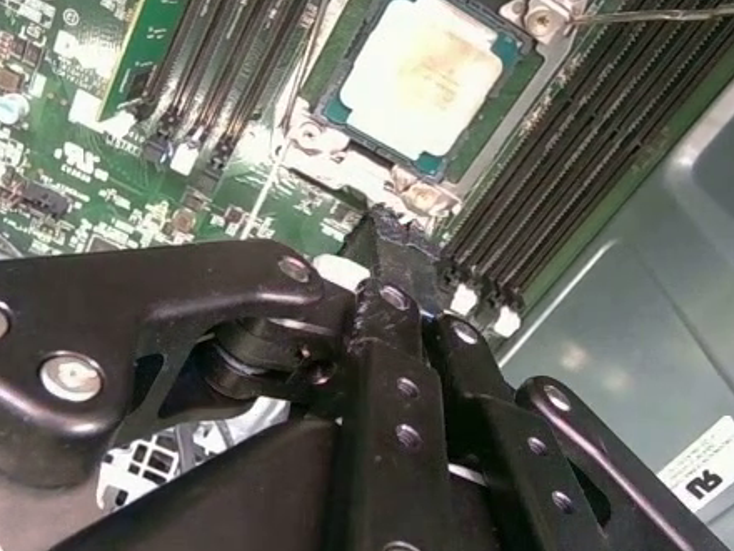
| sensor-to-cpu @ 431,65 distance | 22 cm |
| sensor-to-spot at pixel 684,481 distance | 17 cm |
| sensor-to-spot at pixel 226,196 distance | 25 cm |
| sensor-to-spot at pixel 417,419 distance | 9 cm |
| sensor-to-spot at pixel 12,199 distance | 25 cm |
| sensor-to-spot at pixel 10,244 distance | 26 cm |
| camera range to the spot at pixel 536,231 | 25 cm |
